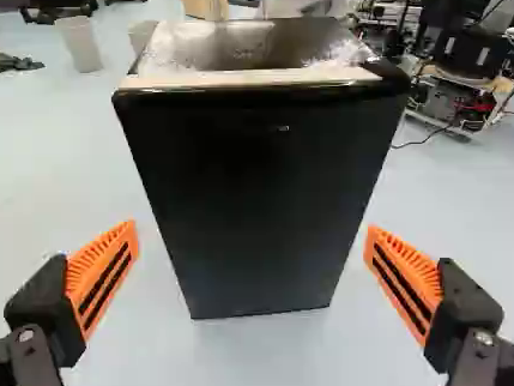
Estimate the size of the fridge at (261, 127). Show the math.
Actual span ≈ 86.2 cm
Edges: (259, 19), (266, 312)
Span in the image = sqrt((266 - 259)^2 + (312 - 19)^2) = 293 px
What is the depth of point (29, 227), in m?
1.237
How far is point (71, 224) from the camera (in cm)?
124.6
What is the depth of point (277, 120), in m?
0.468
